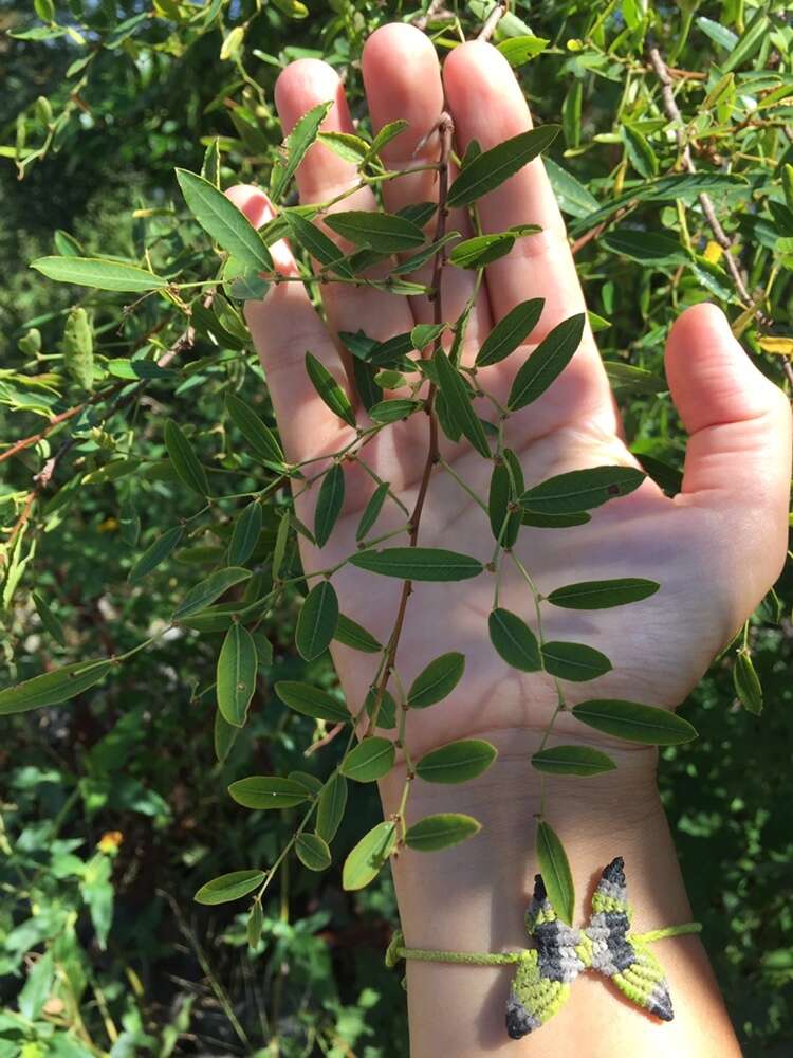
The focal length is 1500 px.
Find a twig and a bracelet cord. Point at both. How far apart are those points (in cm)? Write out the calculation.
Twig: pixel (430, 398), depth ≈ 25.6 cm
Bracelet cord: pixel (570, 955), depth ≈ 27.6 cm
Gap across the image ≈ 10.4 cm
Depth gap = 27.6 - 25.6 = 2.0 cm
Distance = √(gap across the image² + depth gap²) = √(10.4² + 2.0²) = 10.6 cm
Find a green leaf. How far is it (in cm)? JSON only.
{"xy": [98, 274], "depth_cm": 25.2}
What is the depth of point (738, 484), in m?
0.289
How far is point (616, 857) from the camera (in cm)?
28.7
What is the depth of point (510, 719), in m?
0.297
